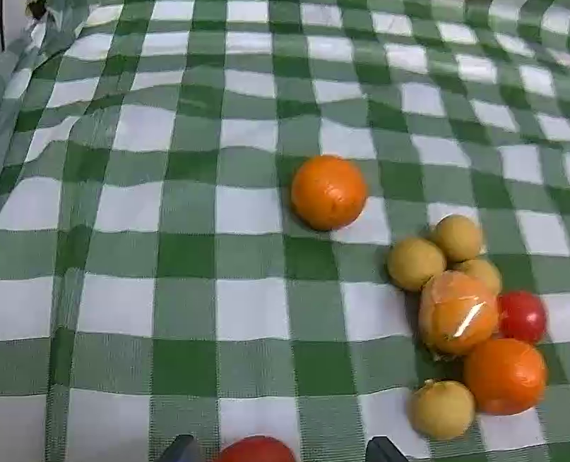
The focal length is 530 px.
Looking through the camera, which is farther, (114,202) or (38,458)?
(114,202)

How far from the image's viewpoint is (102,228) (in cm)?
25.3

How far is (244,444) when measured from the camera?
18.0 centimetres

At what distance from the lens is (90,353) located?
210 millimetres

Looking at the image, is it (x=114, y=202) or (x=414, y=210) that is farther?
(x=414, y=210)

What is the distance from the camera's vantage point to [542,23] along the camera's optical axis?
47.1 centimetres

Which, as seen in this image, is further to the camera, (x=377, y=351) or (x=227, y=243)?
(x=227, y=243)

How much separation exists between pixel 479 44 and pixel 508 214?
0.690 ft

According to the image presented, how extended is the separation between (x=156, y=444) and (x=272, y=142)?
7.38 inches

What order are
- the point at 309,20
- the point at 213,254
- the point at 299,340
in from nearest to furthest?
the point at 299,340 → the point at 213,254 → the point at 309,20

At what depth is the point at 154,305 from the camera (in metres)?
0.23

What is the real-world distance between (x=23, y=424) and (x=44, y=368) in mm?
27

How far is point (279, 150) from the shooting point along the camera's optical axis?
0.31 meters

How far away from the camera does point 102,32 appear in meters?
0.39

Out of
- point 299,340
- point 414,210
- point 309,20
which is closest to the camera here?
point 299,340

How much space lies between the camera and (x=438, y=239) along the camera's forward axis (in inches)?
10.92

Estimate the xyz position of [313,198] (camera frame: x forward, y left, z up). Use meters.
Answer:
(0.264, -0.014, 0.016)

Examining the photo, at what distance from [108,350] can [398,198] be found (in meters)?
0.18

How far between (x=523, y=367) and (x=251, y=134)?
0.659 ft

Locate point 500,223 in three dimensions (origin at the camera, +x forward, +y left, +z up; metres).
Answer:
(0.306, -0.132, 0.008)

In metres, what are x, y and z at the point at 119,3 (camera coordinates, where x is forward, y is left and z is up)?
(0.419, 0.143, 0.206)

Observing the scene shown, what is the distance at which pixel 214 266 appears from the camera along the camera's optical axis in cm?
25.2
